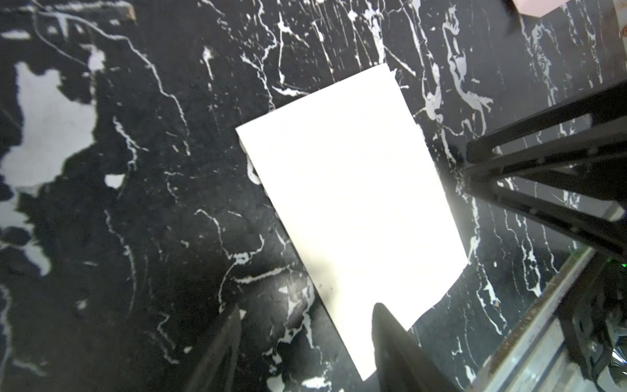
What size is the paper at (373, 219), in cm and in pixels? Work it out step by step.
Actual size ≈ 14.4 cm
Endpoints: (309, 94), (422, 314)
Size in the image = √((422 - 309)² + (314 - 94)²) = 247 px
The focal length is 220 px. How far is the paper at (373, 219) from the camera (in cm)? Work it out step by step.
Depth = focal length · actual size / size in the image = 220 · 14.4 / 247 = 12.8 cm
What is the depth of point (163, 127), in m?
0.09
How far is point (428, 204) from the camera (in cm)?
14.8
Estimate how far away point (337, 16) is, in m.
0.13
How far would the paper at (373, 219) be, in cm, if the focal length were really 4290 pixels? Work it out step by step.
Depth = focal length · actual size / size in the image = 4290 · 14.4 / 247 = 250.1 cm
